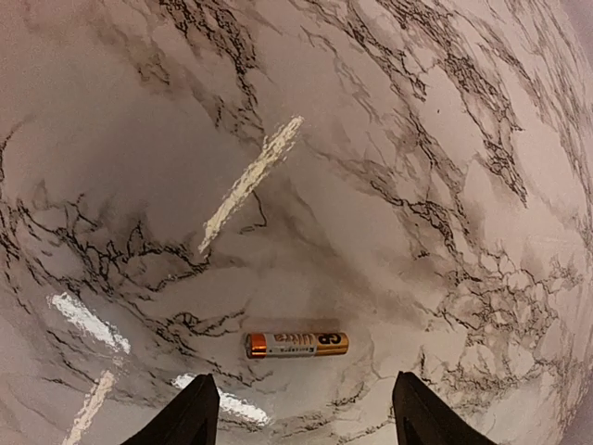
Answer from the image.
How much further along its pointing direction must the tool tip go to reach the level of the small gold-ended battery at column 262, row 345, in cm? Format: JSON
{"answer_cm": 2.3}
How big is the sideways gap from the hand to the small gold-ended battery, and which way, in cm? Format: JSON Count left as positive.
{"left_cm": 1.6}
